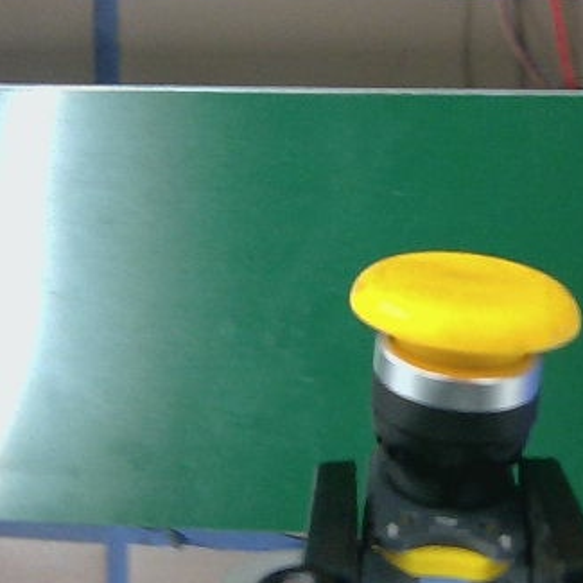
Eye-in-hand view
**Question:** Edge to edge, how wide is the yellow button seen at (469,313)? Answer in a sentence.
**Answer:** A grasp on the yellow button seen at (469,313) requires a jaw opening of about 4.0 centimetres.

